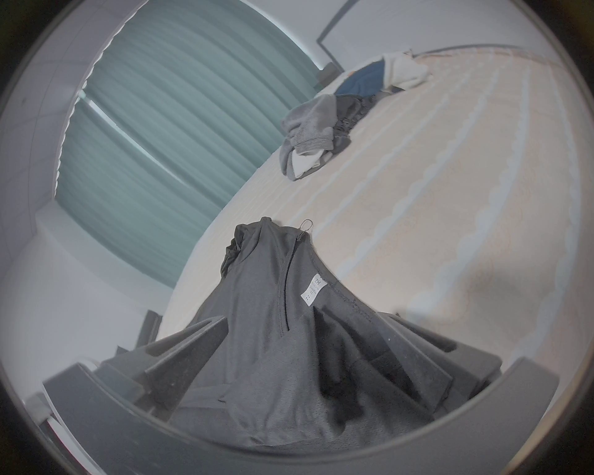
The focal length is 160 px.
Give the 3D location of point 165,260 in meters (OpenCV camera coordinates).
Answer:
(-1.754, 0.310, 1.763)

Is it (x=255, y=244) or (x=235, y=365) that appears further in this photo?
(x=255, y=244)

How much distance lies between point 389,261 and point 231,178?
1.602m

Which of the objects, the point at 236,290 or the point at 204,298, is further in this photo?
the point at 204,298

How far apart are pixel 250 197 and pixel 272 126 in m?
1.008

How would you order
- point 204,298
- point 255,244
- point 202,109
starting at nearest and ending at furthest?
1. point 255,244
2. point 204,298
3. point 202,109

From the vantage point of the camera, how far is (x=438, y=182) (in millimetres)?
127

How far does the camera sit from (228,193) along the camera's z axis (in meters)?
1.510

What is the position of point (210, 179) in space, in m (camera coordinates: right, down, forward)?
(-0.839, -0.568, 1.392)

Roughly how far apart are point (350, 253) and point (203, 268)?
650mm

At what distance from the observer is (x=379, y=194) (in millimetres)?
179

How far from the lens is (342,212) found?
20.9 centimetres

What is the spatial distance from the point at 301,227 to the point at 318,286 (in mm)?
119

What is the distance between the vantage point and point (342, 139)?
301mm

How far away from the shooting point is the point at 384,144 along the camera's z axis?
0.225m

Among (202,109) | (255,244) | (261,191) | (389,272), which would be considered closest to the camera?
(389,272)

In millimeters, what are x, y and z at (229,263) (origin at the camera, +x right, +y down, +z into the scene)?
(-160, 62, 360)

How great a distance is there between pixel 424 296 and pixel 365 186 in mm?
159

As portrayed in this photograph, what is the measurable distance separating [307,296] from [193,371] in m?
0.130

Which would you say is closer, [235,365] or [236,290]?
[235,365]

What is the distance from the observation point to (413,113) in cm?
21.2

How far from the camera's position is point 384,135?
0.239 metres

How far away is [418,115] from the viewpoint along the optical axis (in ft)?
0.648
